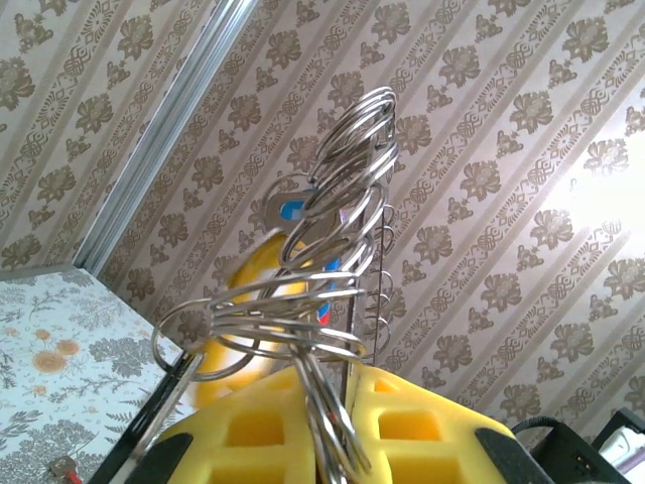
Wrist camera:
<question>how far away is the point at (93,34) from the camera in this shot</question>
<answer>Somewhere near 0.535m.</answer>
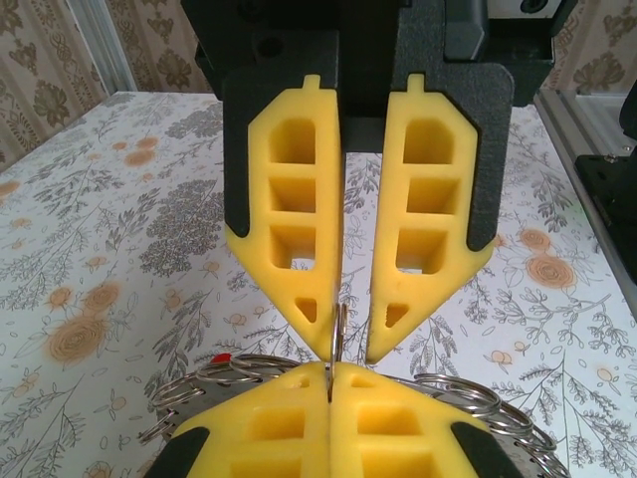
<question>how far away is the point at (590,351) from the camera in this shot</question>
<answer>Somewhere near 0.279m.</answer>
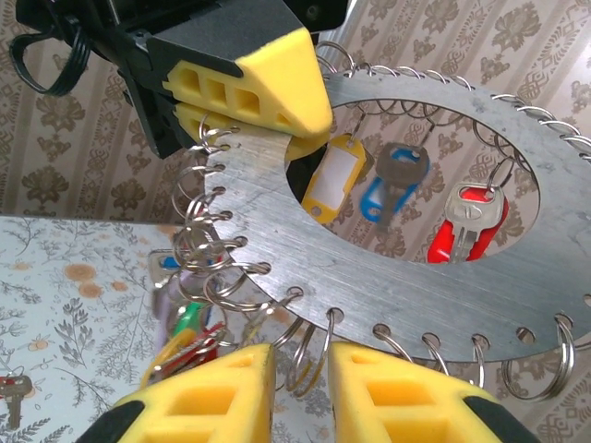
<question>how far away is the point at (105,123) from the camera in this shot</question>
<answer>Somewhere near 0.631m.</answer>
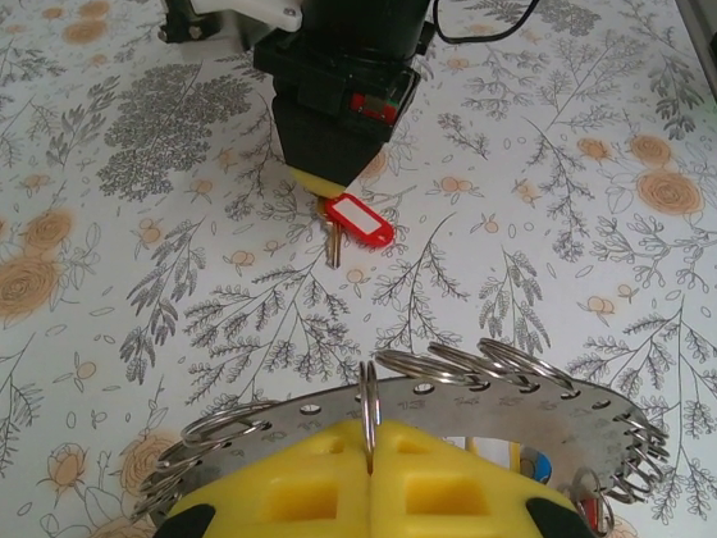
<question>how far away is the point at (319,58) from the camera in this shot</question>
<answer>Somewhere near 0.212m.</answer>
